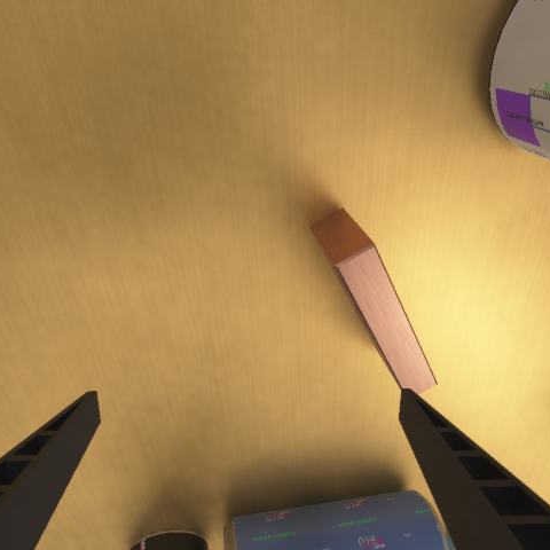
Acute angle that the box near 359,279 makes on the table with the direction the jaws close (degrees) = 61°
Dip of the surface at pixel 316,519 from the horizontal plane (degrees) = 74°
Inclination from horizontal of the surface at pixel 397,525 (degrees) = 80°
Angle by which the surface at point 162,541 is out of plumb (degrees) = 0°
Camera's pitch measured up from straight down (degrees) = 33°
